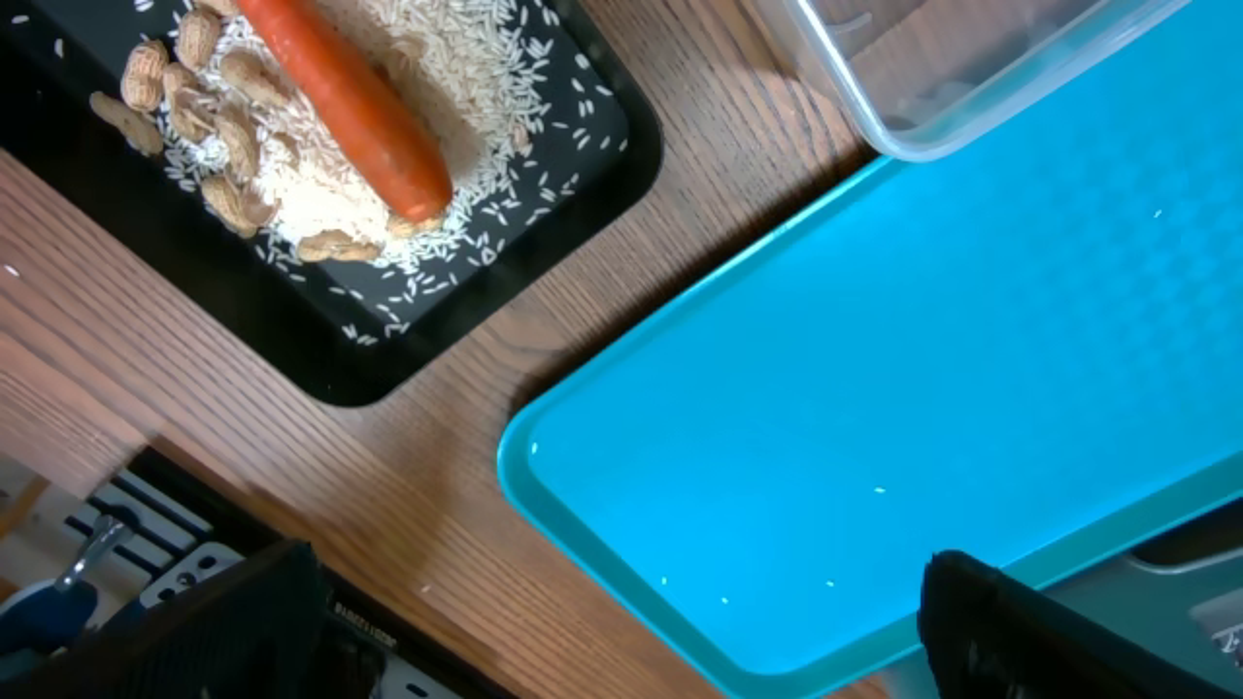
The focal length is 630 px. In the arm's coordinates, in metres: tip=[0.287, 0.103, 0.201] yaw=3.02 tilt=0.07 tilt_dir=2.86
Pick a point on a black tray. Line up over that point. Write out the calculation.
Black tray: pixel (449, 292)
Where the gripper would land: (590, 234)
Error right in the image: about -0.064 m
Error up in the image: about -0.035 m
Image right, in the arm's axes = (cos(yaw), sin(yaw)) = (cos(3.02), sin(3.02)) = (-0.993, 0.121)
Image up, in the arm's axes = (-sin(yaw), cos(yaw)) = (-0.121, -0.993)
Move = error right * image right + error up * image up = -0.064 * (-0.993, 0.121) + (-0.035) * (-0.121, -0.993) = (0.068, 0.027) m
New position = tip + move = (0.287, 0.103) + (0.068, 0.027) = (0.355, 0.130) m
Distance to move = sqrt(0.068^2 + 0.027^2) = 0.073 m
Already lined up (within 0.02 m)? 0.073 >= 0.02, so no
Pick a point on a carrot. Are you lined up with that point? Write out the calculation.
Carrot: pixel (352, 98)
Where the gripper would land: (590, 234)
Error right in the image: about -0.084 m
Error up in the image: about 0.052 m
Image right, in the arm's axes = (cos(yaw), sin(yaw)) = (cos(3.02), sin(3.02)) = (-0.993, 0.121)
Image up, in the arm's axes = (-sin(yaw), cos(yaw)) = (-0.121, -0.993)
Move = error right * image right + error up * image up = -0.084 * (-0.993, 0.121) + 0.052 * (-0.121, -0.993) = (0.077, -0.062) m
New position = tip + move = (0.287, 0.103) + (0.077, -0.062) = (0.364, 0.041) m
Distance to move = sqrt(0.077^2 + (-0.062)^2) = 0.099 m
Lined up (within 0.02 m)? 0.099 >= 0.02, so no
